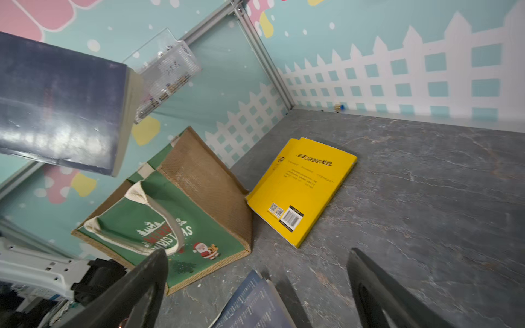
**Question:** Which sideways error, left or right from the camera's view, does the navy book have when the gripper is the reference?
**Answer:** Left

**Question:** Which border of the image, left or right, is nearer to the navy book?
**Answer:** Left

